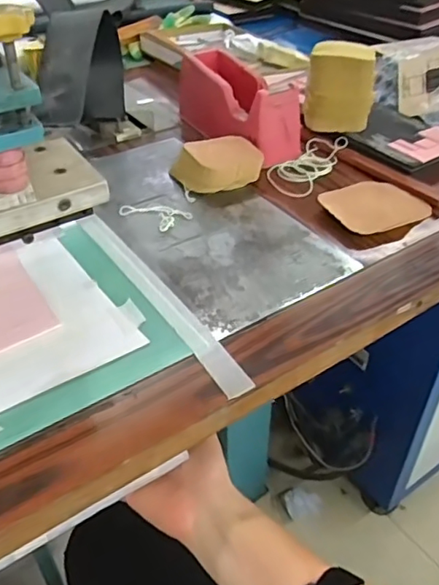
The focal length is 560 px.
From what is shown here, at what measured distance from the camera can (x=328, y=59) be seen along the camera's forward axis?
0.667 metres

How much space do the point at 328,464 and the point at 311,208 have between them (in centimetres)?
65.8

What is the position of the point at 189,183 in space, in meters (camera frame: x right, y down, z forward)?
(-0.035, -0.125, 0.640)

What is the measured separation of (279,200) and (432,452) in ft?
2.203

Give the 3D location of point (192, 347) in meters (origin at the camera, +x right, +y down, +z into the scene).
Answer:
(-0.022, 0.044, 0.463)

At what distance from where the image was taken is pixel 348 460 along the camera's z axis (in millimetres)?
1096

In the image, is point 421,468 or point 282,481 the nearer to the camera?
point 421,468

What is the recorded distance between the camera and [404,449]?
102.4cm

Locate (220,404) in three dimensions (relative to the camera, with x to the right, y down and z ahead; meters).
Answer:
(0.001, 0.083, 0.425)

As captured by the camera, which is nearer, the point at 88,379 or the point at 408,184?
the point at 88,379

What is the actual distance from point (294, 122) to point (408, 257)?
9.23 inches

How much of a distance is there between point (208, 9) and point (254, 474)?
931mm

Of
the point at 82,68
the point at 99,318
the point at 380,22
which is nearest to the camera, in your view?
the point at 99,318

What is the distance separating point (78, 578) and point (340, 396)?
0.644 meters

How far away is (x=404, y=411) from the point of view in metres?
0.979

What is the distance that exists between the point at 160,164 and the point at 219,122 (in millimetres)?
95

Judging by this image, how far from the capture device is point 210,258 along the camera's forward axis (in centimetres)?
55.2

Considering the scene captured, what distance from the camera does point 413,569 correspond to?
43.55 inches

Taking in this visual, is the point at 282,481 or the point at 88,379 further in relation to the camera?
the point at 282,481

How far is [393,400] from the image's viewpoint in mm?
982

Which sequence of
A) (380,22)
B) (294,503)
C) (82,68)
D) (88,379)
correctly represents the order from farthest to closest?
(294,503), (380,22), (82,68), (88,379)

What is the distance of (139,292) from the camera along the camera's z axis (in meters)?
0.511

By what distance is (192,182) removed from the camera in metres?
0.636
